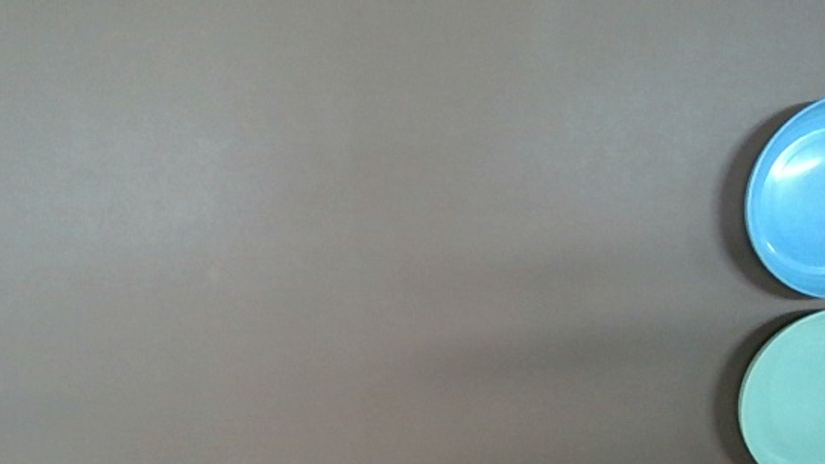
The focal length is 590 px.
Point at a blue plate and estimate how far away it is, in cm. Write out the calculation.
Location: (789, 180)
Edge pixels: (787, 122), (787, 283)
Span in pixels = 283 − 122 = 161 px
Physical span ≈ 15.7 cm
Depth = focal length × physical span ÷ span in pixels = 590 × 15.7 ÷ 161 = 57.5 cm
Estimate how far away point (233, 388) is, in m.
0.618
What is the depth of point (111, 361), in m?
0.613
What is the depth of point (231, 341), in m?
0.611
